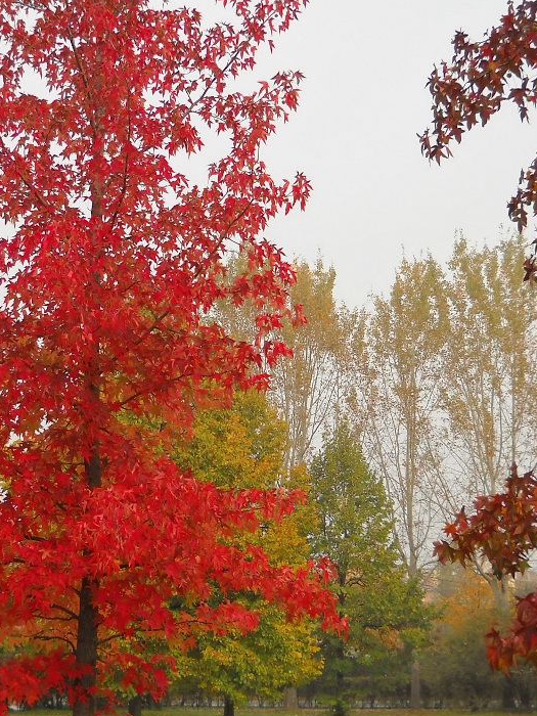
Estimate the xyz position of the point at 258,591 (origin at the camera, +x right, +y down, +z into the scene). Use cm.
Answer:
(-9, 207, 890)

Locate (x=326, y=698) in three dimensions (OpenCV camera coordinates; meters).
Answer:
(1.77, 10.33, 30.59)

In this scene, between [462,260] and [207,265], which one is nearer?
[207,265]

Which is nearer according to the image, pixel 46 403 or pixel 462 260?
pixel 46 403

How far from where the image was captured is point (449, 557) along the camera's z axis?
5.40 metres

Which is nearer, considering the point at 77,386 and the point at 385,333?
the point at 77,386

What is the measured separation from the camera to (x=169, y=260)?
29.2ft

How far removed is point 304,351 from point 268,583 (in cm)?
2752

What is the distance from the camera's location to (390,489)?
121 feet

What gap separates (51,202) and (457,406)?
26836mm

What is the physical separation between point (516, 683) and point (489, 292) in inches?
531

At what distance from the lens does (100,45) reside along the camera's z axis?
30.8 feet

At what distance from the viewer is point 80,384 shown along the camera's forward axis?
859cm

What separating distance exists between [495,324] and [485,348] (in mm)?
871

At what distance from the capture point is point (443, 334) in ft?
116

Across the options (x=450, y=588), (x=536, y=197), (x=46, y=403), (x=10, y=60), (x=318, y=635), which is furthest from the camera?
(x=450, y=588)

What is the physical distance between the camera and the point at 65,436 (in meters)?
8.46

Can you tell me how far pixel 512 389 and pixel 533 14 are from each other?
1121 inches

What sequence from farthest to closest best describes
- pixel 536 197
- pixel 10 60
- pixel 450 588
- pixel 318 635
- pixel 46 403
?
pixel 450 588 > pixel 318 635 > pixel 10 60 > pixel 46 403 > pixel 536 197

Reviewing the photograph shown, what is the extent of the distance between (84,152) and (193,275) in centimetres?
174

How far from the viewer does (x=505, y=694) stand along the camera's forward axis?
3522 cm

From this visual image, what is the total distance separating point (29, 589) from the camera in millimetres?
8151

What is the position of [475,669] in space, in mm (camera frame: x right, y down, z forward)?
(7102, 10713, 34765)
